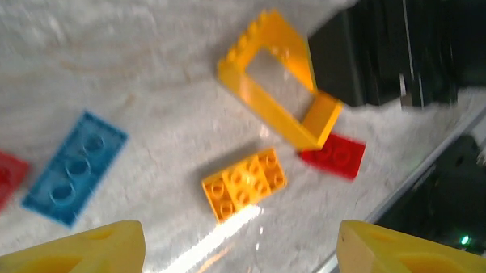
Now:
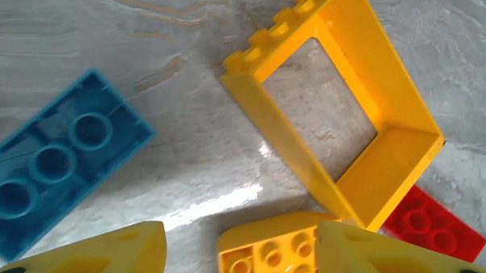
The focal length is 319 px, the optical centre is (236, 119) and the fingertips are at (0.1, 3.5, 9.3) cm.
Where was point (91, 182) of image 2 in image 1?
[101, 173]
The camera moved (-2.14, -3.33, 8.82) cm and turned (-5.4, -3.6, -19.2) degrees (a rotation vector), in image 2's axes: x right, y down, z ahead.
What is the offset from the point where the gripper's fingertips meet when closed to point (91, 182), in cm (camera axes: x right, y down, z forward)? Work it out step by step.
Same point in image 1: (101, 173)
Lens distortion: small
Corrected for the turn = (101, 173) rotated by (5.4, 3.6, 19.2) degrees = (119, 100)
Parallax in y = 100 − 182 = -82 px
Pixels from centre = 100 − 119 = -19 px
Depth = (focal length × move down − pixels from centre × move ahead) / parallax = (319 × (-3.33) − (-19) × 8.82) / (-82) = (-1062.27 − (-167.58)) / (-82) = -894.69 / (-82) = 10.9 cm
Right of the camera = (x − centre x) × depth / focal length = (91 − 236) × 10.9 / 319 = -5.0 cm
Down from the camera = (y − centre y) × depth / focal length = (182 − 119) × 10.9 / 319 = 2.2 cm
Offset = (right, down, depth) − fingertips = (-5.0, 2.2, 10.9) − (0.1, 3.5, 9.3) = (-5.1, -1.3, 1.6) cm
Between the fingers? no
